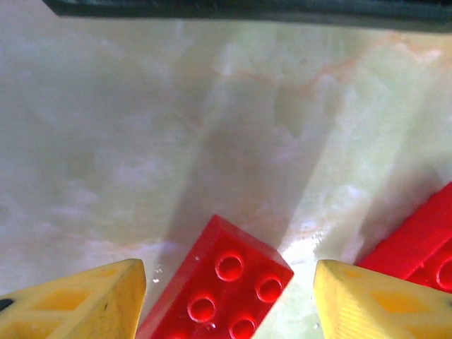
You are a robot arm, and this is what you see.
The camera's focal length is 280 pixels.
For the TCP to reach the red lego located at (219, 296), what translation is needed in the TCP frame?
0.3 centimeters to the left, 1.0 centimeters down, 0.9 centimeters back
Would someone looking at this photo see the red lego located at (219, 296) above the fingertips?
no
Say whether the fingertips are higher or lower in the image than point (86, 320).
higher
